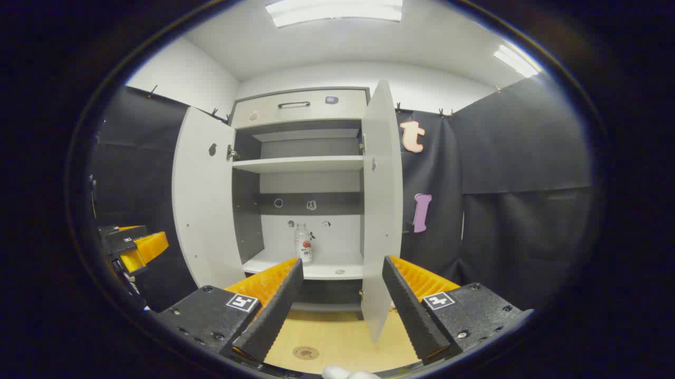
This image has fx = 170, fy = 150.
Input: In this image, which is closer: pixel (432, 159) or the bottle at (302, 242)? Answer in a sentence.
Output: Of the two, pixel (432, 159) and the bottle at (302, 242), the one nearest the camera is the bottle at (302, 242).
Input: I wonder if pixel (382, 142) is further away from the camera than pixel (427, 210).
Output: No.
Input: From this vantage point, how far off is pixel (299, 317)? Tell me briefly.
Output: Looking through the camera, pixel (299, 317) is about 55.8 cm away.
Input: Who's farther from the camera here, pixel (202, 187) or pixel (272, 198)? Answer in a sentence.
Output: From the camera's viewpoint, the farther of pixel (202, 187) and pixel (272, 198) is pixel (272, 198).
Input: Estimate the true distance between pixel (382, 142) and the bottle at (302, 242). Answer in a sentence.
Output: The Euclidean distance from pixel (382, 142) to the bottle at (302, 242) measures 50.8 cm.
